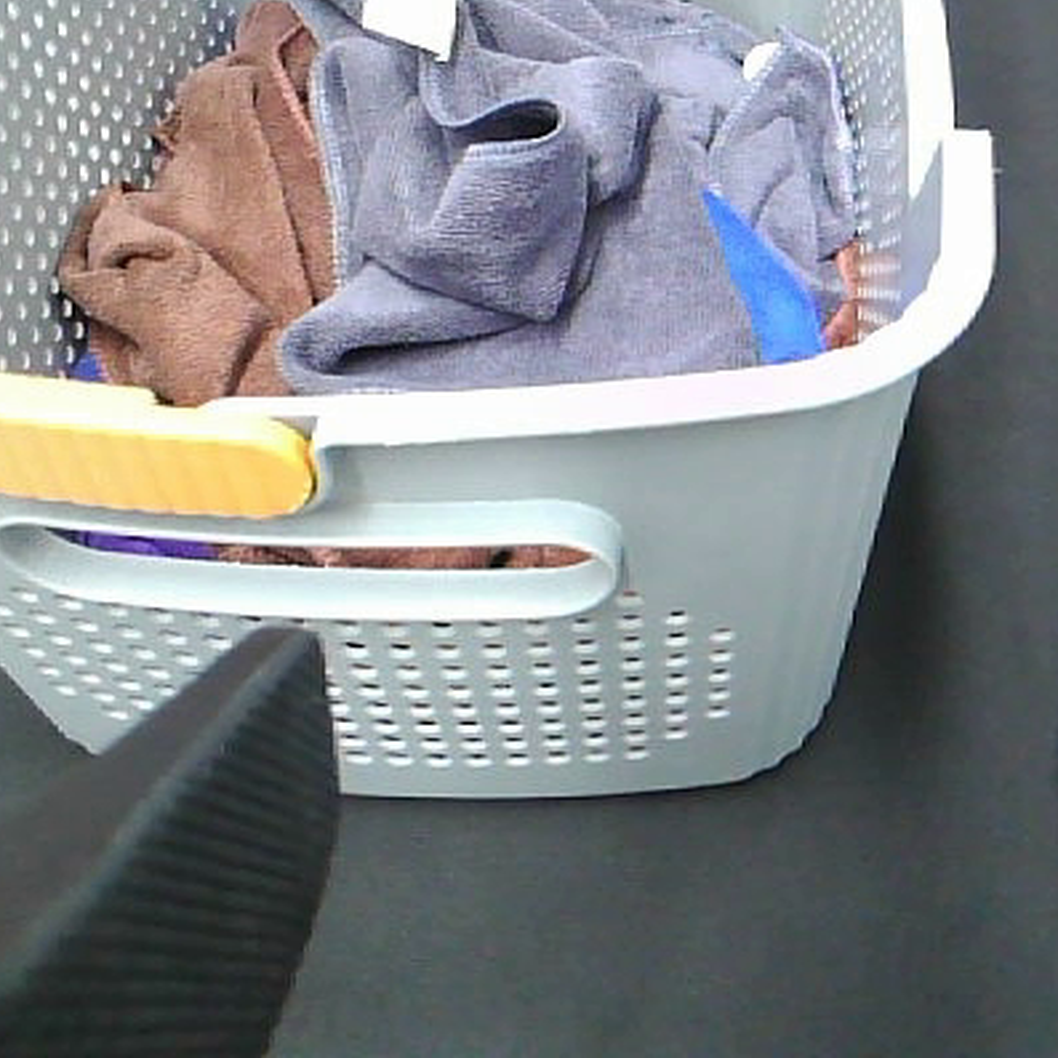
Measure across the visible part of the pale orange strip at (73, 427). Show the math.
True size ≈ 2.2 cm
Edges: (63, 503), (80, 382)
Size in pixels = √((80 − 63)² + (503 − 382)²) = 122 px
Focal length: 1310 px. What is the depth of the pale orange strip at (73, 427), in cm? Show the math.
Depth = focal length × true size ÷ size in pixels = 1310 × 2.2 ÷ 122 = 23.6 cm
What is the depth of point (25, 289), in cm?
39.0
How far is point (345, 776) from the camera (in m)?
0.352
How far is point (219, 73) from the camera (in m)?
0.464
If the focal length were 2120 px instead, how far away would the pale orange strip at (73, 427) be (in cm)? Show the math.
Depth = focal length × true size ÷ size in pixels = 2120 × 2.2 ÷ 122 = 38.2 cm
